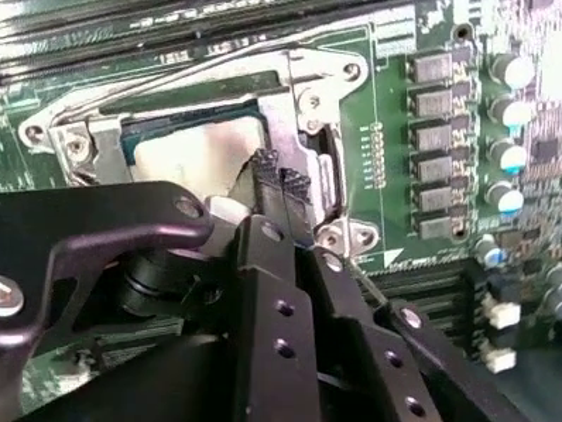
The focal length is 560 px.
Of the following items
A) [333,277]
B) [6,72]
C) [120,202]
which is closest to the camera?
[120,202]

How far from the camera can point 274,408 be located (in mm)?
69

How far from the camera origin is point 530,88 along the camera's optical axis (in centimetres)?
17.3

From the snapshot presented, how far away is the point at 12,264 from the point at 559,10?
158mm

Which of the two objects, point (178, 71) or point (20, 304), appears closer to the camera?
point (20, 304)

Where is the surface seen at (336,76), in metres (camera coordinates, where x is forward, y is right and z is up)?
(0.163, 0.015, 0.038)

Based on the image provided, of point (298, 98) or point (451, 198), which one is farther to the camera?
point (451, 198)

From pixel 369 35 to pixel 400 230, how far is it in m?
0.07

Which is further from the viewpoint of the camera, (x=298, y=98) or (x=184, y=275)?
(x=298, y=98)

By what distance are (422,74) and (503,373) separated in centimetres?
12.1

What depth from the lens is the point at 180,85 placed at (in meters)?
0.16

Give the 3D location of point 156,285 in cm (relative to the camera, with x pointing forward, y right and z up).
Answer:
(10.6, -2.4, -1.4)

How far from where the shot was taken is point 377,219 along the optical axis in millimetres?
188

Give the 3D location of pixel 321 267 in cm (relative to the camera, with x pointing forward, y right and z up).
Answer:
(12.2, 0.8, -1.2)

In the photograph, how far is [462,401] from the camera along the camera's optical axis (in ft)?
0.34

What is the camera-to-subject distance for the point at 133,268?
105 mm

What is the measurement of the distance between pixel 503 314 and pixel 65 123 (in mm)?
150

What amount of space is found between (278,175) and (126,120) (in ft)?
0.15

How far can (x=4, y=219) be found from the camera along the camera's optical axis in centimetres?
8.0

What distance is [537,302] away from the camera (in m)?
0.21

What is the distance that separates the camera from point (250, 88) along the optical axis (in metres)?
0.16

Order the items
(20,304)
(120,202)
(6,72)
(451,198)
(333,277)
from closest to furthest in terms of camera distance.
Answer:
(20,304), (120,202), (333,277), (6,72), (451,198)

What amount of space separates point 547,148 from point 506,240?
3.3cm
